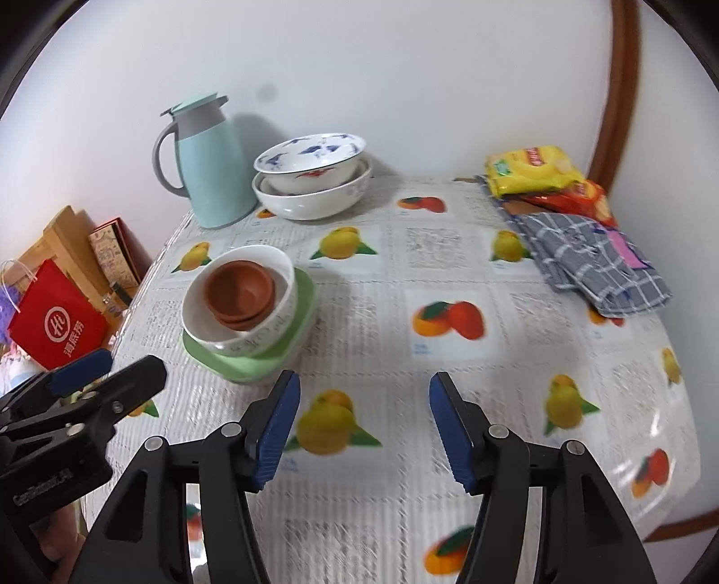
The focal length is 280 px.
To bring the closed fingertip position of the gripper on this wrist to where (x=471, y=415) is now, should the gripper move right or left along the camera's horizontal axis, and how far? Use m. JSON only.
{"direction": "right", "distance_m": 0.035}

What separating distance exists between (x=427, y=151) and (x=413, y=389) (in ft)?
1.50

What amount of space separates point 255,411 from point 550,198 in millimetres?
545

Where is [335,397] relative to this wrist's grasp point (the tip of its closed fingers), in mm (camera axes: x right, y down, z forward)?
(-28, 47, 116)

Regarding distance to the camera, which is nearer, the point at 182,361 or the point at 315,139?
the point at 182,361

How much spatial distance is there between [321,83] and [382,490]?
0.58 meters

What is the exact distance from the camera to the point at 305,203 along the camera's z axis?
13.90 inches

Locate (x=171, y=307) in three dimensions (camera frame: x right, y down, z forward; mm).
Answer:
(-272, 1, 321)

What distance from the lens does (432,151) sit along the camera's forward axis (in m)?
0.48

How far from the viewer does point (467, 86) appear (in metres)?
0.37

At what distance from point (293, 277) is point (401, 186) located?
33.8 centimetres

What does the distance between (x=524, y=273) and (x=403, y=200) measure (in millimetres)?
233

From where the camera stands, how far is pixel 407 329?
0.943 feet

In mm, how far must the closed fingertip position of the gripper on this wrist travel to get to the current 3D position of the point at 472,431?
63

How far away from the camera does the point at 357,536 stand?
0.17 metres

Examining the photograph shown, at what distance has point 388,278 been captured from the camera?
332mm

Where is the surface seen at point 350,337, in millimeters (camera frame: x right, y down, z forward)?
(-15, 32, 285)

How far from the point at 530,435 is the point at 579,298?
0.689 feet

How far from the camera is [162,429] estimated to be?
0.714 ft

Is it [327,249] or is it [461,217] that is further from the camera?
[461,217]

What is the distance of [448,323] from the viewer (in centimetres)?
29.0

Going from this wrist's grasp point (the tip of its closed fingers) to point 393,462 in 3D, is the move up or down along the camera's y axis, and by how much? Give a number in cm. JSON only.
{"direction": "down", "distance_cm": 9.4}

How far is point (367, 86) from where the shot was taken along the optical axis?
37.8 centimetres

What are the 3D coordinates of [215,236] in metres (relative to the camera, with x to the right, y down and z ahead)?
(-0.256, -0.121, 0.414)

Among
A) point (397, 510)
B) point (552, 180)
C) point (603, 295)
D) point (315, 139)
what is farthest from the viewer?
point (315, 139)

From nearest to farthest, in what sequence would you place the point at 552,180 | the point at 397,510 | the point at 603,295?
1. the point at 397,510
2. the point at 603,295
3. the point at 552,180

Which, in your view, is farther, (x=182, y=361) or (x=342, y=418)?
(x=182, y=361)
